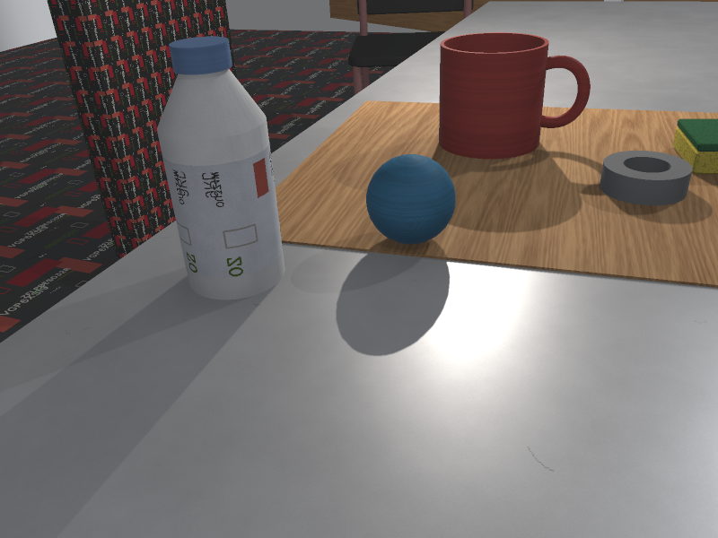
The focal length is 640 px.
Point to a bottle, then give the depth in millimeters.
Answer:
(220, 175), 333 millimeters

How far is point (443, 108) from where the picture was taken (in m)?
0.550

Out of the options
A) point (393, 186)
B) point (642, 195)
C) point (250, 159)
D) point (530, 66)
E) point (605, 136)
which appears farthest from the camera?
point (605, 136)

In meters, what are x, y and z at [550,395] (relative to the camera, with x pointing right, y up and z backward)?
(0.086, -0.057, -0.287)

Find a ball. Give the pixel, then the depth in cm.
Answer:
(410, 199), 37.9 cm

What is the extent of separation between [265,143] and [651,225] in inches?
10.13

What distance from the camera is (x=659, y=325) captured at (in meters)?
0.329

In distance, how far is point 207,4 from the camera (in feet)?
5.374

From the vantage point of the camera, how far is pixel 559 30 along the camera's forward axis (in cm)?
102.3

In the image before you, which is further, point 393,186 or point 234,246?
point 393,186

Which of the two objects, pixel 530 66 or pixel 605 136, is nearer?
pixel 530 66

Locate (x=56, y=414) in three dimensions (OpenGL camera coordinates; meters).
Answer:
(-0.138, -0.067, -0.292)

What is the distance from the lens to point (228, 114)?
327 mm

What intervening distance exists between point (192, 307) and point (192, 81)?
0.125m

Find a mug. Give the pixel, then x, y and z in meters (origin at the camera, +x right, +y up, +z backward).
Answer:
[499, 93], at (0.113, 0.141, -0.513)

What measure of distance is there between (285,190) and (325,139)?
12.8 centimetres

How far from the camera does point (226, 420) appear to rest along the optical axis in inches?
11.16

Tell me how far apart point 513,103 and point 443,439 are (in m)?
0.337

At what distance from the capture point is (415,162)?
38.7 cm

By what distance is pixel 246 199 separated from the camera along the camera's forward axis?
0.345m
